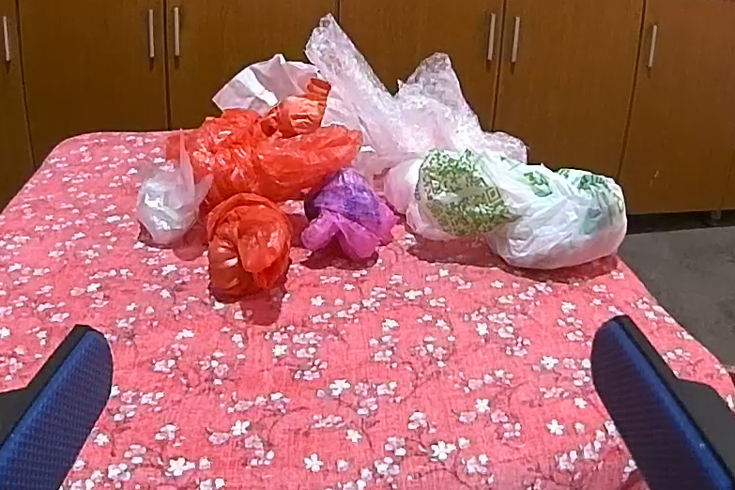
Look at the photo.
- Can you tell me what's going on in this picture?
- A group of crumpled plastic bags in red, white, purple and white with green print sits in front of a two-fingered gripper, with wooden cabinets behind.
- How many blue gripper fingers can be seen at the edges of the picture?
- There are two blue gripper fingers.
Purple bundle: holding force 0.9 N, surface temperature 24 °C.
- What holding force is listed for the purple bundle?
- The listed holding force for the purple bundle is 0.9 N.
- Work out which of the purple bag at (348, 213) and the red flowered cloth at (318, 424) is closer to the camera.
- the red flowered cloth
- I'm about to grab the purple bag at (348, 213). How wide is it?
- about 6.2 centimeters
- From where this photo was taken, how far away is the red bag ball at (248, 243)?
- about 35.1 centimeters
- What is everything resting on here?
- A pink-red floral cloth
